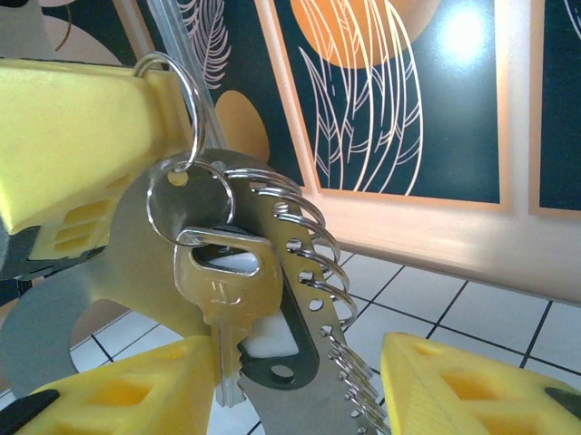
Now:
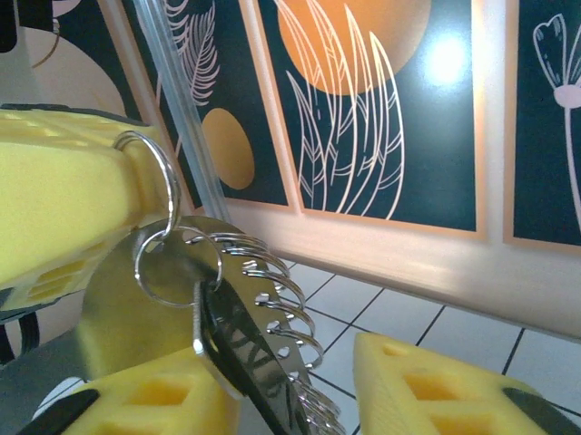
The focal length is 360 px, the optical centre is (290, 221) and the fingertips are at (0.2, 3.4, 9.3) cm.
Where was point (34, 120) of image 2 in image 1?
[52, 64]
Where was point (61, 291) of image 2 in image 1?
[86, 243]
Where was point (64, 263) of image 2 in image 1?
[89, 200]
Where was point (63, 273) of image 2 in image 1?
[88, 216]
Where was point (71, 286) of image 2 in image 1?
[96, 238]
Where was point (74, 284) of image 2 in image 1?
[100, 235]
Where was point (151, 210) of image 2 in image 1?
[174, 143]
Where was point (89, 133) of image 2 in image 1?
[106, 70]
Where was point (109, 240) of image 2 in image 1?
[133, 173]
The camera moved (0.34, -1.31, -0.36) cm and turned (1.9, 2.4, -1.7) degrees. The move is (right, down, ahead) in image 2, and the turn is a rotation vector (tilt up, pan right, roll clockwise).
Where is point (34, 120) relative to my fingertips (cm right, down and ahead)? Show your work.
Match in image 1: (52, 64)
Lens distortion: small
With the camera's turn undone = (52, 64) rotated by (-1.9, -2.4, 1.7) degrees = (38, 66)
Shift in y = 66 - 120 = -54 px
Pixels from centre = 66 - 221 = -155 px
Depth = (focal length * move down - pixels from centre * move ahead) / shift = (360 * (-1.31) - (-155) * (-0.36)) / (-54) = (-471.6 - 55.8) / (-54) = -527.4 / (-54) = 9.8 cm
Right of the camera ~ -7.1 cm
Down from the camera ~ -2.8 cm
From the fingertips = (right, down, depth) - fingertips = (-7.1, -2.8, 9.8) - (0.2, 3.4, 9.3) = (-7.3, -6.2, 0.5) cm
Would closing now pinch that exact spot? no
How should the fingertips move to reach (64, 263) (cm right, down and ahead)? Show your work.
Match in image 1: (89, 200)
Lens distortion: small
With the camera's turn undone = (89, 200) rotated by (-1.9, -2.4, 1.7) degrees = (70, 205)
Shift in y = 205 - 263 = -58 px
Pixels from centre = 205 - 221 = -16 px
Depth = (focal length * move down - pixels from centre * move ahead) / shift = (360 * (-1.31) - (-16) * (-0.36)) / (-58) = (-471.6 - 5.76) / (-58) = -477.36 / (-58) = 8.2 cm
Right of the camera = (x - centre x) * depth / focal length = (64 - 290) * 8.2 / 360 = -5.1 cm
Down from the camera = (y - centre y) * depth / focal length = (263 - 221) * 8.2 / 360 = 1.0 cm
From the fingertips = (right, down, depth) - fingertips = (-5.1, 1.0, 8.2) - (0.2, 3.4, 9.3) = (-5.3, -2.4, -1.1) cm
Would closing now pinch that exact spot? no
